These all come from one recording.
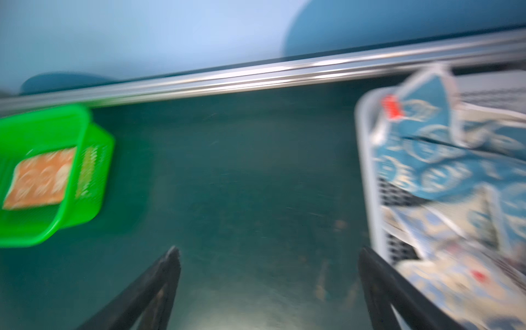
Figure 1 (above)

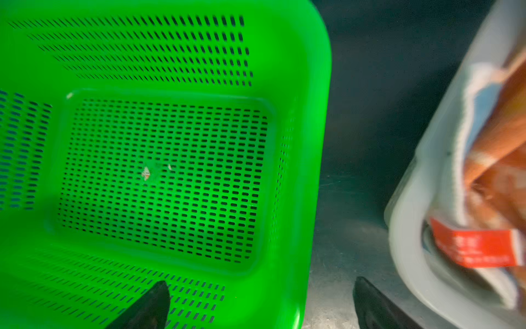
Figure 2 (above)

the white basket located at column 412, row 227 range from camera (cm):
9.6
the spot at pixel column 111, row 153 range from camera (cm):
24.9
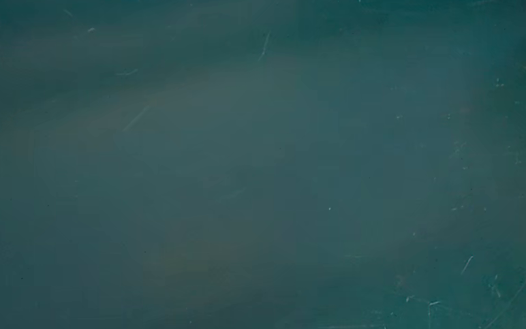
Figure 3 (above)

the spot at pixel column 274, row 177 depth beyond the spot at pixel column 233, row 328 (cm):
4.2
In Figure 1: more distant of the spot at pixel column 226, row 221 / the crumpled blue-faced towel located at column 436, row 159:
spot at pixel column 226, row 221
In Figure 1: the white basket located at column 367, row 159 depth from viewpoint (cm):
24.6
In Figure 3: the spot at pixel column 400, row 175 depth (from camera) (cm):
29.8
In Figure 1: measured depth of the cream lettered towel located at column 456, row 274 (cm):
23.4
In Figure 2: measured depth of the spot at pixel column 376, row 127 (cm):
19.8
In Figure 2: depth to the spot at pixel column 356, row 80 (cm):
20.4
